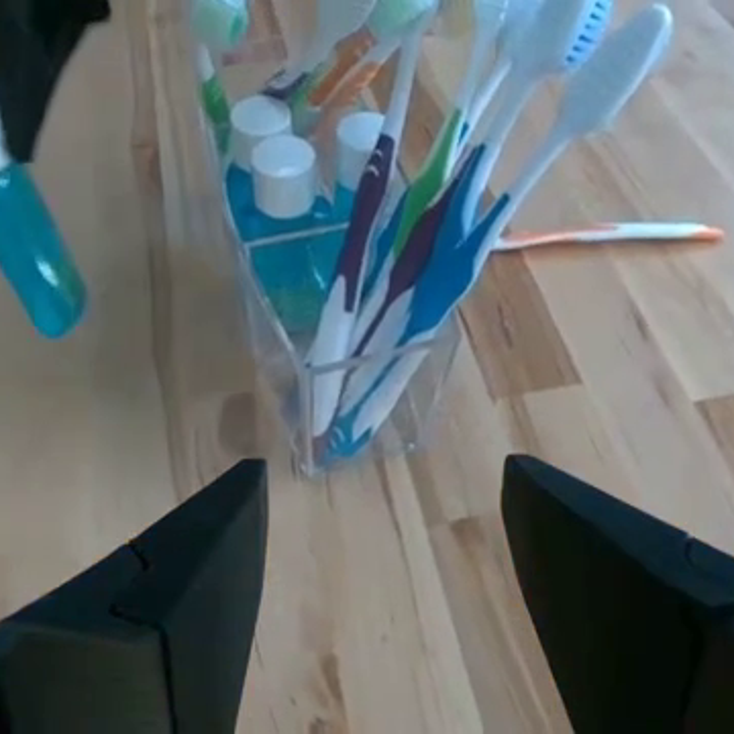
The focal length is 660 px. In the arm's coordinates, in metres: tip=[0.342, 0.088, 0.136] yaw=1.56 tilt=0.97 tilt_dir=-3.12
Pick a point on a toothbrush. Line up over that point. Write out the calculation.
Toothbrush: at (602, 84)
Going straight down, the gripper lands at: (384, 658)
Gap right in the image ≈ 0.053 m
Gap up in the image ≈ 0.097 m
Image right, in the arm's axes = (cos(yaw), sin(yaw)) = (cos(1.56), sin(1.56)) = (0.011, 1.000)
Image up, in the arm's axes = (-sin(yaw), cos(yaw)) = (-1.000, 0.011)
Move = gap right × image right + gap up × image up = 0.053 × (0.011, 1.000) + 0.097 × (-1.000, 0.011) = (-0.096, 0.054) m
Target = tip + move = (0.342, 0.088) + (-0.096, 0.054) = (0.246, 0.142) m
Distance to move = √((-0.096)² + 0.054²) = 0.110 m
Already lined up (within 0.02 m)? 0.110 ≥ 0.02, so no
